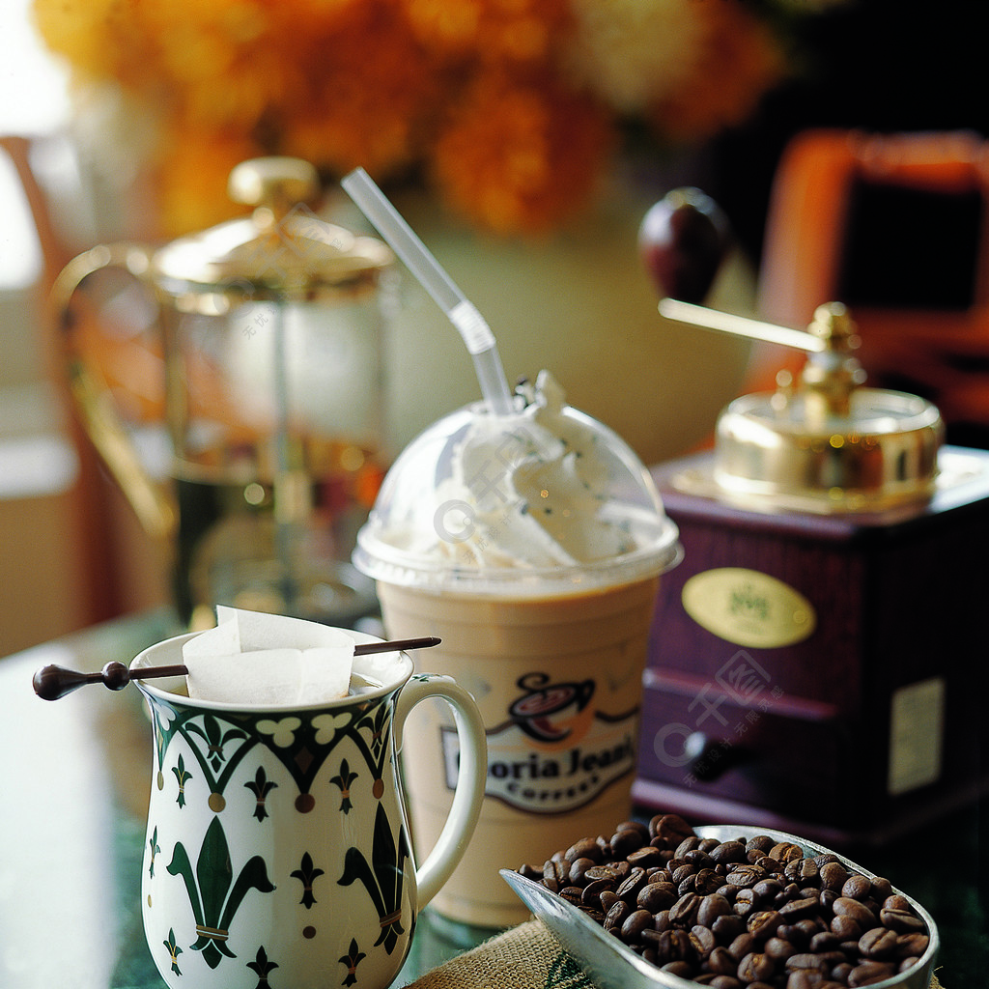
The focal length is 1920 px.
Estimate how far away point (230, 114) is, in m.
0.934
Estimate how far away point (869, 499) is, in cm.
62.3
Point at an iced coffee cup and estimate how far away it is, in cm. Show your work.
Position in the image: (521, 625)
Endpoints: (517, 921), (544, 372)
Size in pixels = √((544 - 517)² + (921 - 372)²) = 550 px
Physical size ≈ 16.4 cm
Distance = focal length × physical size / size in pixels = 1920 × 16.4 / 550 = 57.3 cm
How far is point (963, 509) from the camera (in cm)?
62.8
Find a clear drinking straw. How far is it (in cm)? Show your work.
Position in the image: (436, 287)
Endpoints: (354, 170), (512, 409)
Size in pixels = √((512 - 354)² + (409 - 170)²) = 287 px
Physical size ≈ 8.7 cm
Distance = focal length × physical size / size in pixels = 1920 × 8.7 / 287 = 58.2 cm
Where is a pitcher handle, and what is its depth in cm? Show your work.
Position in the image: (98, 394)
Endpoints: (83, 254), (146, 530)
Size in pixels = √((146 - 83)² + (530 - 254)²) = 283 px
Physical size ≈ 12.2 cm
Distance = focal length × physical size / size in pixels = 1920 × 12.2 / 283 = 82.8 cm
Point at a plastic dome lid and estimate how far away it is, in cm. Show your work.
Position in the image: (518, 505)
Endpoints: (372, 511), (660, 499)
Size in pixels = √((660 - 372)² + (511 - 499)²) = 288 px
Physical size ≈ 8.6 cm
Distance = focal length × physical size / size in pixels = 1920 × 8.6 / 288 = 57.3 cm
